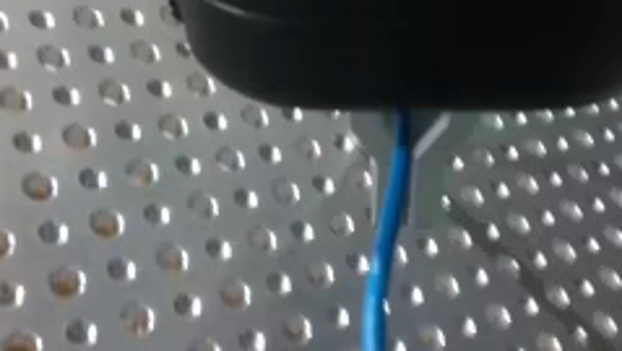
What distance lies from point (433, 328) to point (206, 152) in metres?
0.089

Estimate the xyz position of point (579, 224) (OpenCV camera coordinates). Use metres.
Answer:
(0.101, 0.019, 0.293)

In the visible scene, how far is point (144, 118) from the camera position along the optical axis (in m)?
0.244

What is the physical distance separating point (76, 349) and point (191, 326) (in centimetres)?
3.0

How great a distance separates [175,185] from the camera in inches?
9.29

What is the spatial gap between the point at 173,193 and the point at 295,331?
5.4cm

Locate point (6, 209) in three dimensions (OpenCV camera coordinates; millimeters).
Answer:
(-80, 9, 213)

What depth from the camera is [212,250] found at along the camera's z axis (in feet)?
0.758

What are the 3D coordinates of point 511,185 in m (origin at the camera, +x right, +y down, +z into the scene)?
(0.075, 0.004, 0.291)

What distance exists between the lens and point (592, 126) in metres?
0.327

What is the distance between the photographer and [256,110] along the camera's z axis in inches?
10.39

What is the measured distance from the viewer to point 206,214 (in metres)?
0.236

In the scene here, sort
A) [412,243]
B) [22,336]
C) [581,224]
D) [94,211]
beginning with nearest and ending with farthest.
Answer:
1. [22,336]
2. [94,211]
3. [412,243]
4. [581,224]

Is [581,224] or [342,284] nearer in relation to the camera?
[342,284]

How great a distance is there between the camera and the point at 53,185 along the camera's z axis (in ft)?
0.728

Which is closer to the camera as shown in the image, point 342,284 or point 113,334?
point 113,334

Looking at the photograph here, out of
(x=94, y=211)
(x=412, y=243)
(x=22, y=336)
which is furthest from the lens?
(x=412, y=243)

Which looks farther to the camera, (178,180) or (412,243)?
(412,243)

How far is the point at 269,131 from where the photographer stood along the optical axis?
0.852 feet

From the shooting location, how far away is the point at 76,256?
214 mm

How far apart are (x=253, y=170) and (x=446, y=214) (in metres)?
0.069

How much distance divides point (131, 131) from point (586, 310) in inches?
6.51

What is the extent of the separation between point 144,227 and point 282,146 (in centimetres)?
5.6
